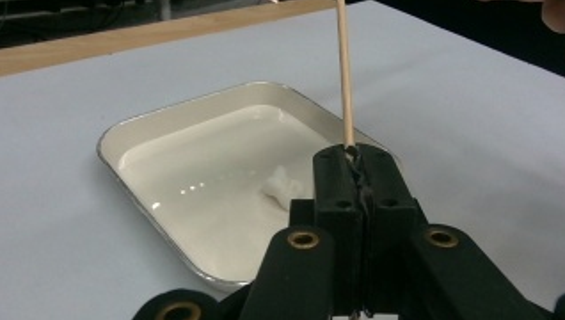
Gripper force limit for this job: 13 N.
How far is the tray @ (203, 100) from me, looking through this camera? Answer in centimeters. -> 29.0cm
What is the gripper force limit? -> The gripper force limit is 13 N.
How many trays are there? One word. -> One
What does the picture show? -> A black gripper holds a thin wooden stick near a shallow, metal-rimmed tray with a small white lump in it, on a pale surface.
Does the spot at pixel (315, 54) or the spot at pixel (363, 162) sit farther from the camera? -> the spot at pixel (315, 54)
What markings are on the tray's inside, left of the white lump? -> Small bright spots of glare
